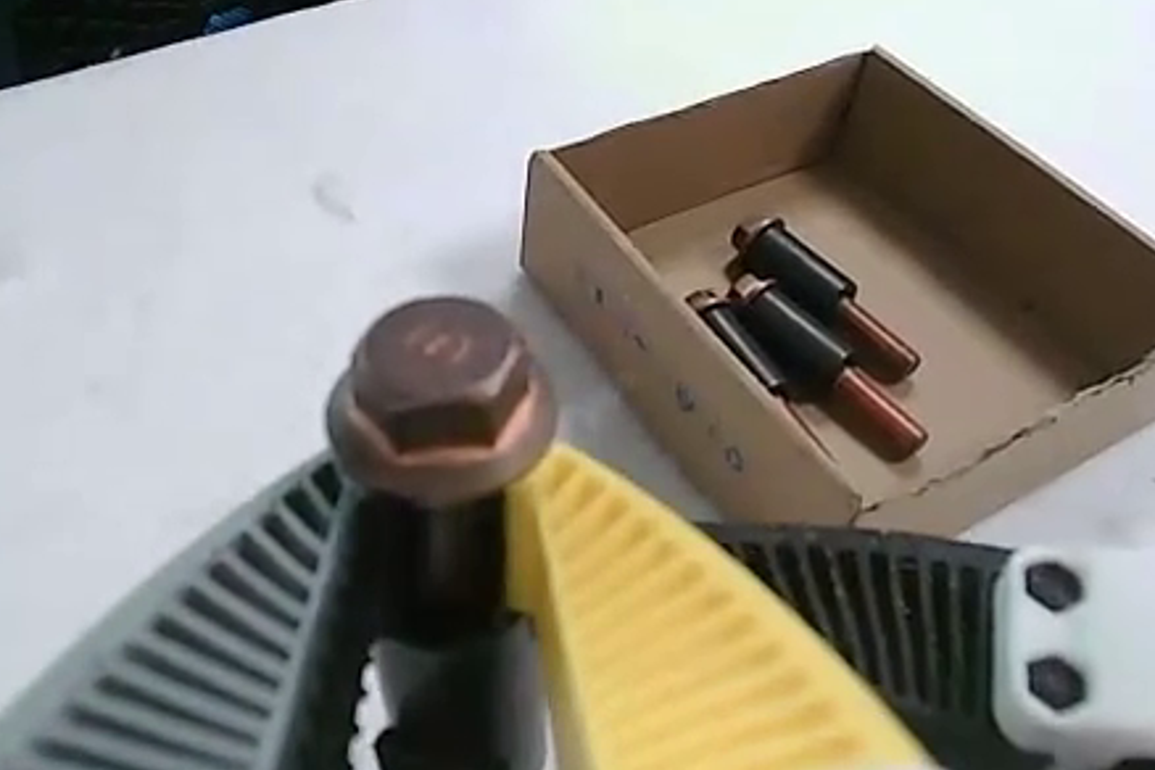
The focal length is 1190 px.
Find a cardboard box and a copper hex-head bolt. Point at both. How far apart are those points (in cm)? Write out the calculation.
Cardboard box: at (1061, 330), depth: about 40.4 cm
Copper hex-head bolt: at (439, 417), depth: about 10.1 cm
Offset across the image: about 19.4 cm
Depth offset = 40.4 - 10.1 = 30.3 cm
Distance = sqrt(offset across the image^2 + depth offset^2) = sqrt(19.4^2 + 30.3^2) = 36.0 cm
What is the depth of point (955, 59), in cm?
54.6
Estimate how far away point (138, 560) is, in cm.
31.7
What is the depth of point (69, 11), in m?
0.650
